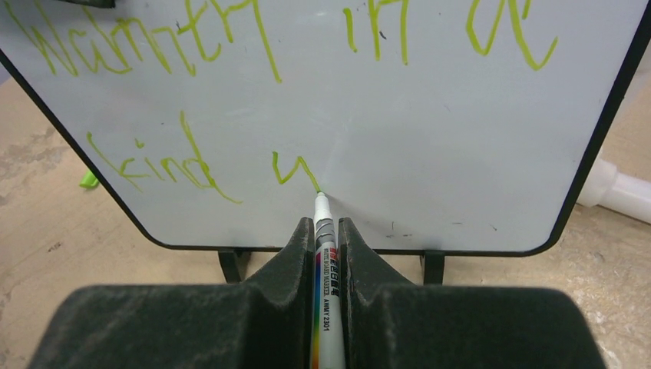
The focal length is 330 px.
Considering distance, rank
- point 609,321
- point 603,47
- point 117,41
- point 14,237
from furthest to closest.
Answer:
point 14,237, point 609,321, point 117,41, point 603,47

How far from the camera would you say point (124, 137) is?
187mm

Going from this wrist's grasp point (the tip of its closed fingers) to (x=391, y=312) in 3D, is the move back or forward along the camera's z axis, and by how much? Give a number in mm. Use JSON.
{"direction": "back", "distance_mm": 111}

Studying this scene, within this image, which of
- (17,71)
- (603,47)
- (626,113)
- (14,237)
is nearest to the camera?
(603,47)

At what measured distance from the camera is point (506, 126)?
14.6cm

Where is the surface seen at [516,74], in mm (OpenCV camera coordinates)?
(73, -45, 131)

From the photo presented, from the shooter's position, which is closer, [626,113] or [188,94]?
[188,94]

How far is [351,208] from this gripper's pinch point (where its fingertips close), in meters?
0.053

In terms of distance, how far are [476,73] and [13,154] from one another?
527mm

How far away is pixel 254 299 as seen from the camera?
40mm

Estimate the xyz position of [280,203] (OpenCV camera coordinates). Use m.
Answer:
(-0.031, 0.009, 0.204)

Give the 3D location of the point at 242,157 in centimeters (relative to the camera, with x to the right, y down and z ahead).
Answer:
(-4.9, -1.7, 18.3)

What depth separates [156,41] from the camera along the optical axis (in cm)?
14.3

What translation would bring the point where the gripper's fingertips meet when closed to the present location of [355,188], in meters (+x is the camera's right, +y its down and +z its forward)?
(0.015, -0.026, 0.037)

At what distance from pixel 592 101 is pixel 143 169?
0.766 feet

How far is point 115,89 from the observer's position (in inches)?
6.48

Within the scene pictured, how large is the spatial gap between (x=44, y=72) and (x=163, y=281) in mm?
181

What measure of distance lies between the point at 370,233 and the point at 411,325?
17.8 centimetres

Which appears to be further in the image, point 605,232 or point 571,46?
point 605,232

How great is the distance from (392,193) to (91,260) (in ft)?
0.961

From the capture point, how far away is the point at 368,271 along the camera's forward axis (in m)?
0.092

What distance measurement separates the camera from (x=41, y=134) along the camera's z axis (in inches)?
16.35

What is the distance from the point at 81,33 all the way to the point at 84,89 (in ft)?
0.104

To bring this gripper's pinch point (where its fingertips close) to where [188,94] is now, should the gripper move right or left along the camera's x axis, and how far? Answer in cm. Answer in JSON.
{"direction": "left", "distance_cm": 6.7}

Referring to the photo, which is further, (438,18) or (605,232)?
(605,232)

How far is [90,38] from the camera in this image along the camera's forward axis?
0.483 feet

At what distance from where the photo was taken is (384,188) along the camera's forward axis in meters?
0.182
